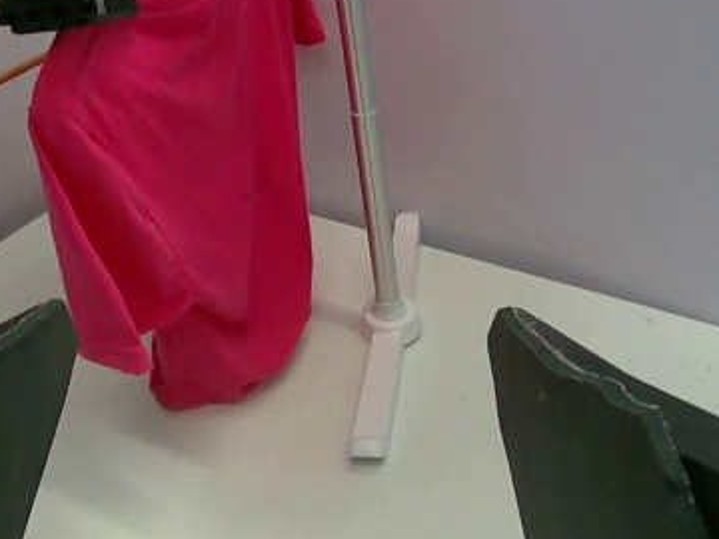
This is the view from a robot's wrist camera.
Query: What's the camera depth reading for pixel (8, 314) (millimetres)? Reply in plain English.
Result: About 885 mm from the camera.
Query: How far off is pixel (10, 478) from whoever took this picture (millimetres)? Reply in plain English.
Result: Approximately 119 mm.
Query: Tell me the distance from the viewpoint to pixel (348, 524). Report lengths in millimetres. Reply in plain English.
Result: I'd estimate 642 mm.
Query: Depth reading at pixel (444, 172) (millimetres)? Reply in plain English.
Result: Roughly 895 mm.
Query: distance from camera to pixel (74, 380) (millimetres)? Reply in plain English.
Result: Roughly 793 mm from the viewpoint.
